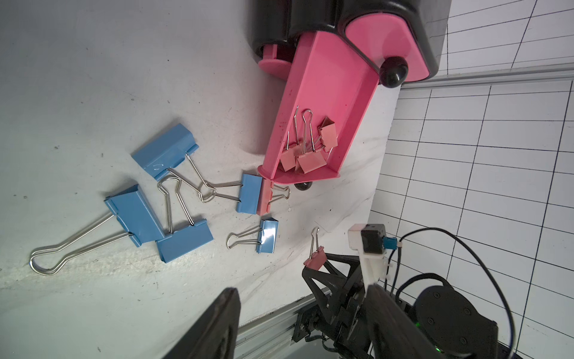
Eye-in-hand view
[request] Please tell me the depth of the spot at (443, 205) as seen from the camera. Measure in inches. No need to be exact. Just the number.
[reply] 27
[request] Please tell me the depth of the spot at (262, 133) as seen from the camera. Measure in inches. No need to be exact. Just the number.
[reply] 12
[request] Please tell me the depth of the spot at (56, 110) as seen from the camera. Measure in inches. No need to be exact. Just the number.
[reply] 6
